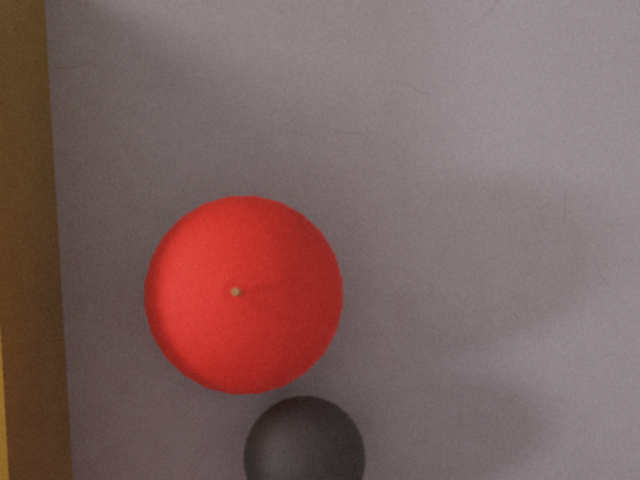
(1) the depth at the ball at (304, 443) (centimeters)? Leave out the unit.
Solution: 32.5
(2) I need the actual distance from the point at (549, 52) to the ball at (304, 443), not the on-screen one. Answer in centimeters. Leave out the unit.
Solution: 17.5
(3) please estimate depth for the point at (235, 237)
Answer in centimeters. Leave out the unit.
Solution: 31.3
